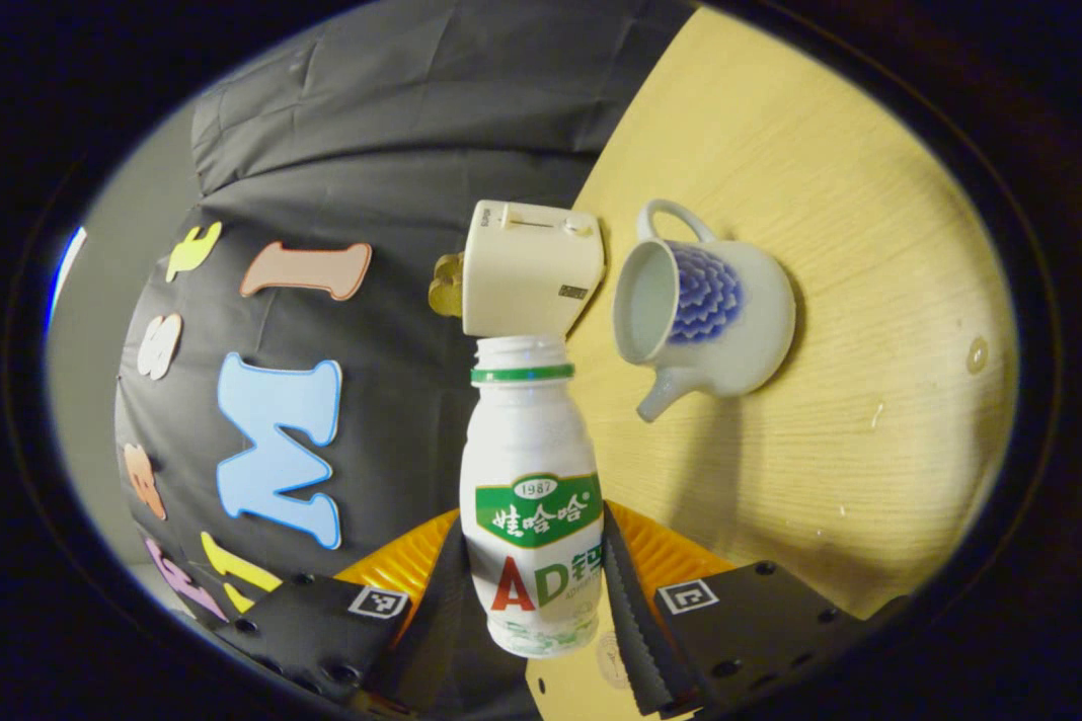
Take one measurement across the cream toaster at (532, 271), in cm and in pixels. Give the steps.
Real span ~ 16.2 cm
Endpoints: (462, 267), (603, 276)
Span in pixels = sqrt((603 - 462)**2 + (276 - 267)**2) = 141 px
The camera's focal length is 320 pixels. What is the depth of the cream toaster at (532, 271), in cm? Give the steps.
Depth = focal length * real span / span in pixels = 320 * 16.2 / 141 = 36.8 cm
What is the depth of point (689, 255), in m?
0.10
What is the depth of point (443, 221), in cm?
62.9
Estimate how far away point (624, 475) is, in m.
0.26
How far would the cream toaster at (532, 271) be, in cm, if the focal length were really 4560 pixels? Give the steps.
Depth = focal length * real span / span in pixels = 4560 * 16.2 / 141 = 523.9 cm
